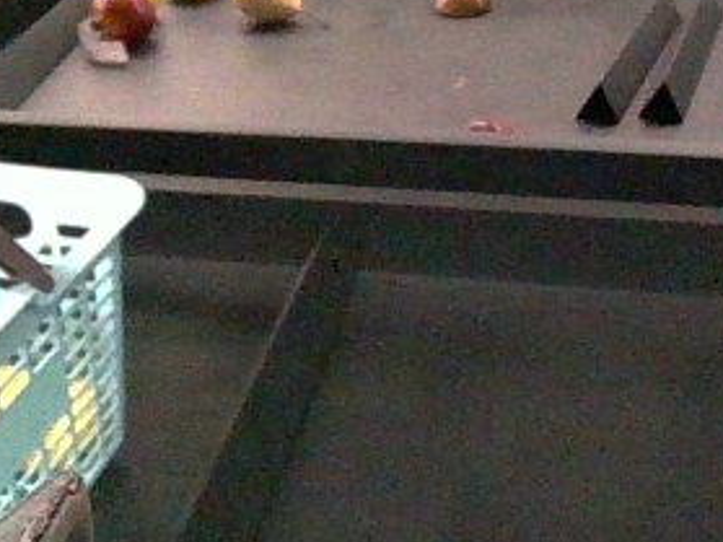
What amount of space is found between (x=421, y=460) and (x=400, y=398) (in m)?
0.07

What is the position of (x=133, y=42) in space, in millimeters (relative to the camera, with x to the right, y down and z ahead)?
(-293, -294, 1358)

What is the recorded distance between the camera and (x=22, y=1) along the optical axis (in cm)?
142.4

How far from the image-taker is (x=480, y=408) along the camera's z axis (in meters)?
0.74

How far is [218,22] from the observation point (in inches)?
56.38

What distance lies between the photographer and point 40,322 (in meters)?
0.53

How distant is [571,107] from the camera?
3.710ft

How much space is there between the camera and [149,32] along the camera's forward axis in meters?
1.38

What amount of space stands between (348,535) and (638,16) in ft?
3.10

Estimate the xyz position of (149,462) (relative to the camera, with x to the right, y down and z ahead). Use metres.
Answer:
(-0.141, 0.128, 0.698)

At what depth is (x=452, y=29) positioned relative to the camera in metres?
1.35

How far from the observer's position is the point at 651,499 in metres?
0.65

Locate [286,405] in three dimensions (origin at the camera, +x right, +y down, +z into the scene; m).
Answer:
(-0.051, 0.094, 0.720)

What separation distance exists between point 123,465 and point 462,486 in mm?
226

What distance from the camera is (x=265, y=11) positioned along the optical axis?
140.7cm
